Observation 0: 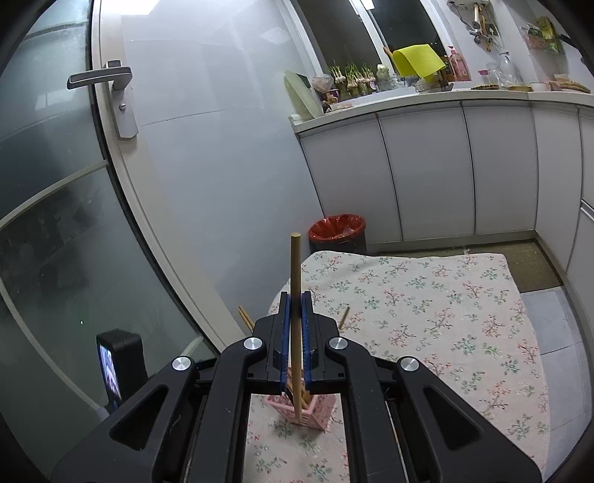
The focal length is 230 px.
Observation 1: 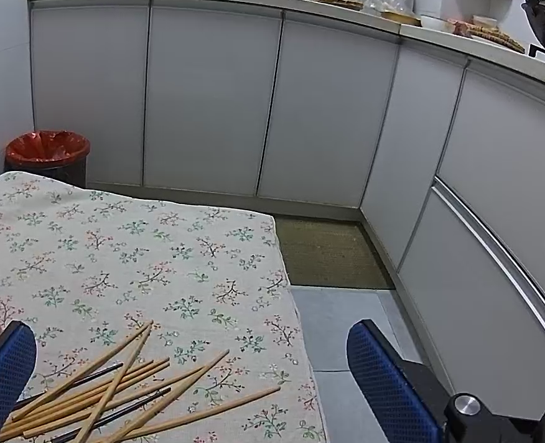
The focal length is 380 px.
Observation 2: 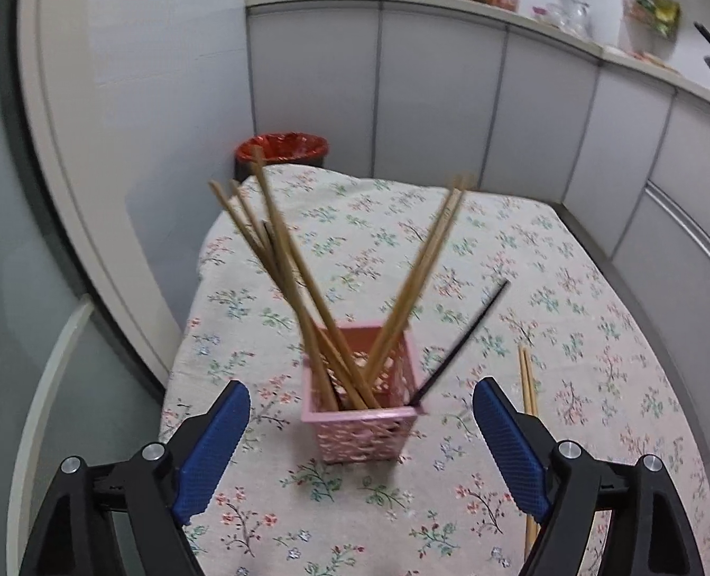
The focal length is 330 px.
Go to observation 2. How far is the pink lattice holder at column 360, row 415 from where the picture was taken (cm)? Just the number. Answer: 17.8
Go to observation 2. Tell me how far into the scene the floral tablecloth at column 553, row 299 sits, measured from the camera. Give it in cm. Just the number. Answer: 38.7
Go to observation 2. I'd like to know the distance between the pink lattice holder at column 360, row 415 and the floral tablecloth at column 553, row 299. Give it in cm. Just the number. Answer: 34.6
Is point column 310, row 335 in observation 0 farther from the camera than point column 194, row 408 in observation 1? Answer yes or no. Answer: No
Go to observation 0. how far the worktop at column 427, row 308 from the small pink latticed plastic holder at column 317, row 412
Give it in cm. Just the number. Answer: 31.3
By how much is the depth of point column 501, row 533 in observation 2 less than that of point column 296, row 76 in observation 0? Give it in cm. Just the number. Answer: 85.9
